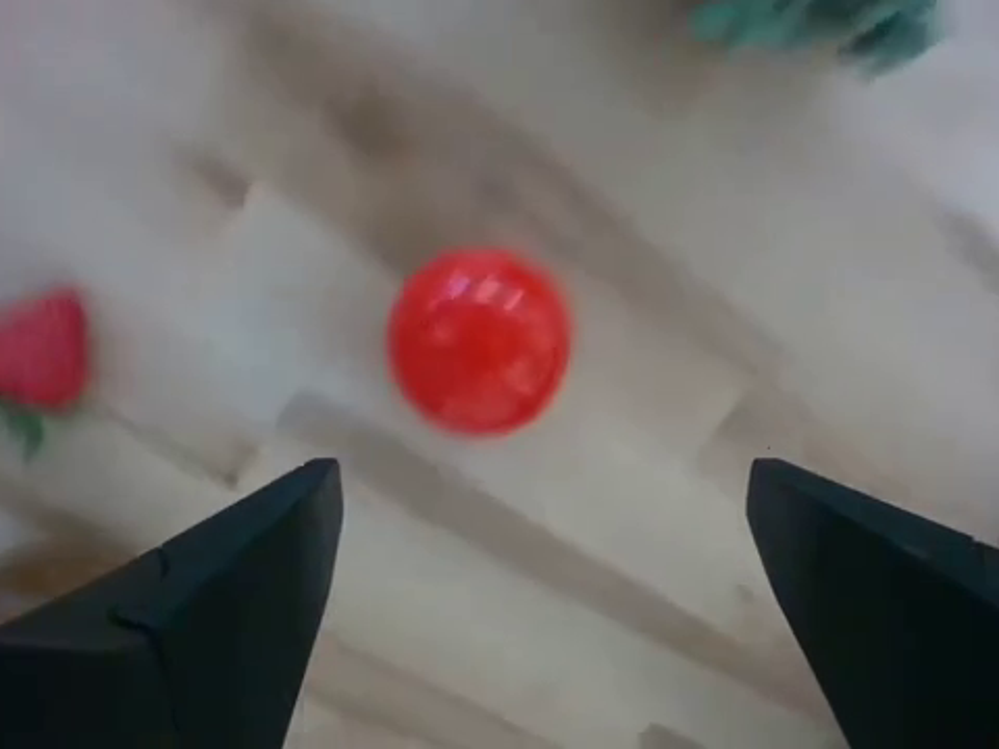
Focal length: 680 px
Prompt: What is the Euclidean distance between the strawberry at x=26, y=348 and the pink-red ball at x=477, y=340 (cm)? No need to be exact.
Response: My estimate is 12cm.

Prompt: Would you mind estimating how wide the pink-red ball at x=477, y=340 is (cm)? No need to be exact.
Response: Around 5cm, I'd say.

